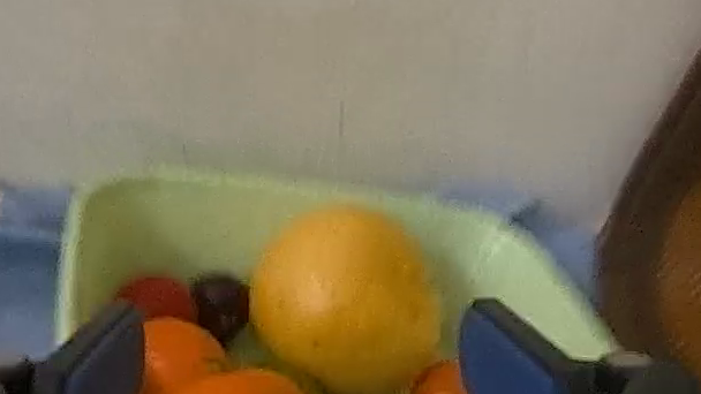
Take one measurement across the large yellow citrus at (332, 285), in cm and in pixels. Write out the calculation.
True size ~ 6.5 cm
Endpoints: (279, 231), (421, 374)
Size in pixels = sqrt((421 - 279)**2 + (374 - 231)**2) = 202 px
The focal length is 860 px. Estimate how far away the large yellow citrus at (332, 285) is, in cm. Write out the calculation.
Distance = focal length * true size / size in pixels = 860 * 6.5 / 202 = 27.7 cm
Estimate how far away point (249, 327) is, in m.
0.285
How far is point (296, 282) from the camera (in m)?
0.262
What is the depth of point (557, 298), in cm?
29.3
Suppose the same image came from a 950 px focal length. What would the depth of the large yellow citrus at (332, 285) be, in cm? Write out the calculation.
Distance = focal length * true size / size in pixels = 950 * 6.5 / 202 = 30.6 cm
